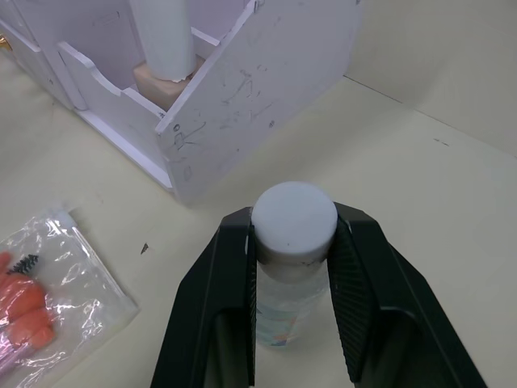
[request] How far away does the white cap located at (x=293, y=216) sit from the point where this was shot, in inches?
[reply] 3.3
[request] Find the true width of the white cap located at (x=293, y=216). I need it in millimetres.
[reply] 20
